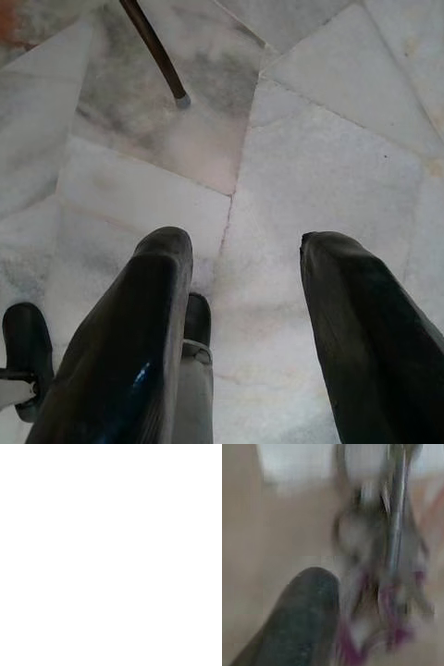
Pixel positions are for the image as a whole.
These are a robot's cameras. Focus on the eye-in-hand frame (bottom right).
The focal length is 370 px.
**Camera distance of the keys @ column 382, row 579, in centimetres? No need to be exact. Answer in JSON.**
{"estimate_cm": 17}

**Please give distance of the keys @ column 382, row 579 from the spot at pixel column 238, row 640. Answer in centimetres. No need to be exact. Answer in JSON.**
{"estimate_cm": 7}

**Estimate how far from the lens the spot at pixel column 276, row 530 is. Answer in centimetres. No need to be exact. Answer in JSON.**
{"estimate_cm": 14}

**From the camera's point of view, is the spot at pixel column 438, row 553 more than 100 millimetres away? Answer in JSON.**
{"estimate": true}

